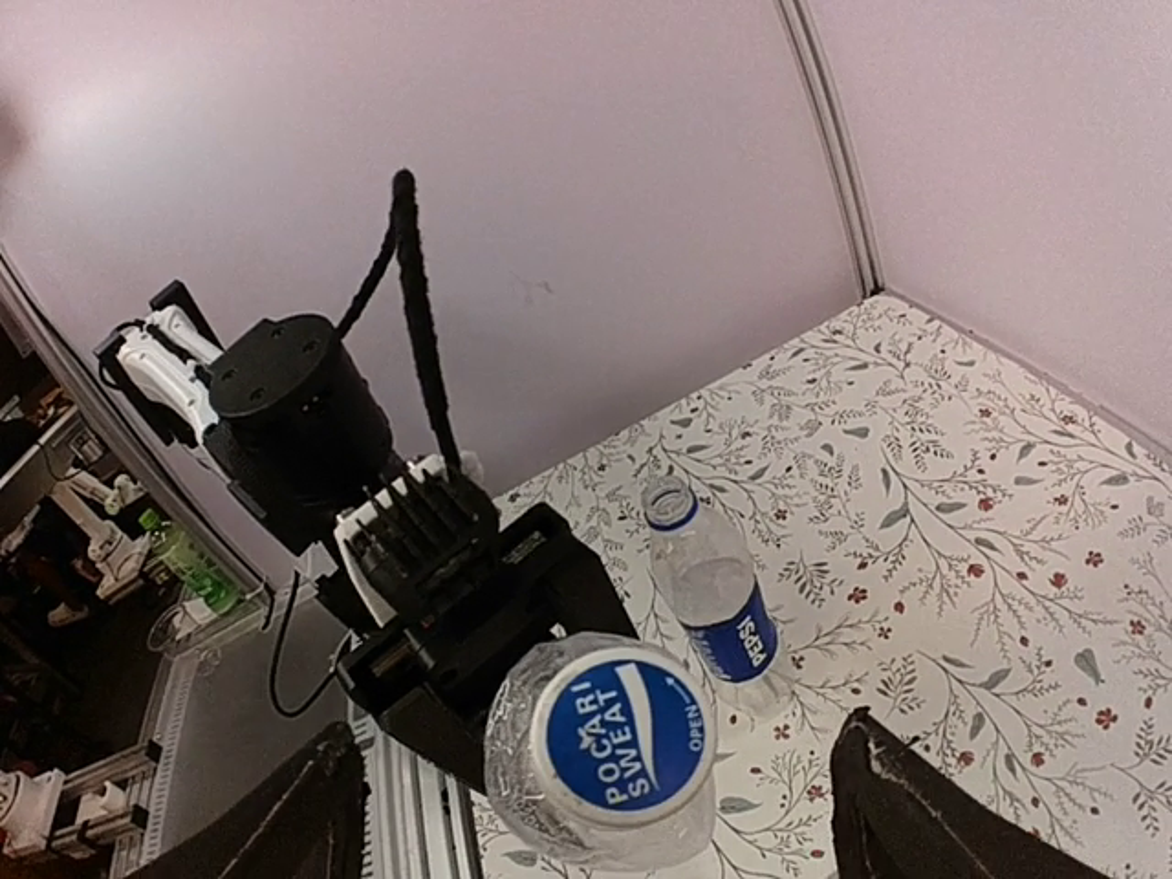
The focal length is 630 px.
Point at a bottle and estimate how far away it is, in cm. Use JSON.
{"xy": [702, 563], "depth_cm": 34.1}
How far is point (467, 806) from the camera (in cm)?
47.3
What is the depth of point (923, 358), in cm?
67.0
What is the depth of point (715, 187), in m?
0.75
